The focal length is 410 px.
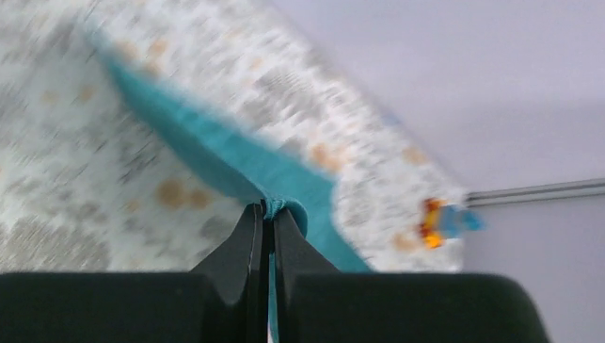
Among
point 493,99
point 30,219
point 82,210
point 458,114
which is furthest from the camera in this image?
point 458,114

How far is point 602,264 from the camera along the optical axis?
85.3 cm

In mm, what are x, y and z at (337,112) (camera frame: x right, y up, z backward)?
(64, 112, -771)

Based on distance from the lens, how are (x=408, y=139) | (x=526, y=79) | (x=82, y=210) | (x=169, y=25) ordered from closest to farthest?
(x=82, y=210) → (x=169, y=25) → (x=526, y=79) → (x=408, y=139)

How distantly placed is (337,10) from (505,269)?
715 mm

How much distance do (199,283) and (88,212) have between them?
0.46 metres

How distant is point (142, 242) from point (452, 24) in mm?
542

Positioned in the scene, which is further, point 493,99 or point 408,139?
point 408,139

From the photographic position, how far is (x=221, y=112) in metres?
0.58

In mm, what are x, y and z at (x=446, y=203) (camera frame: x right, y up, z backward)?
(346, -75, -1006)

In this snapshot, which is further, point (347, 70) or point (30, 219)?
point (347, 70)

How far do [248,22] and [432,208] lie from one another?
56.6 centimetres

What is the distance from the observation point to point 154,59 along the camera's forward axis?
0.52 m

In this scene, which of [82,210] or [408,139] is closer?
[82,210]

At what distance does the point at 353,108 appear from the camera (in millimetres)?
807

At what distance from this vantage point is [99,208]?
1.461 feet

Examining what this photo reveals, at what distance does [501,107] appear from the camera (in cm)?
76.8

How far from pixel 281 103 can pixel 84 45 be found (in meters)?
0.31

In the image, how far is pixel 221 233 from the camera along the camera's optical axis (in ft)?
1.81

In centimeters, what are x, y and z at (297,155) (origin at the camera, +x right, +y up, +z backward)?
(-1.0, 2.7, -68.0)

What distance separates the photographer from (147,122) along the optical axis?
0.50m

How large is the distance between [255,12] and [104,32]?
26.4 cm

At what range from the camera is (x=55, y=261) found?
0.41 metres
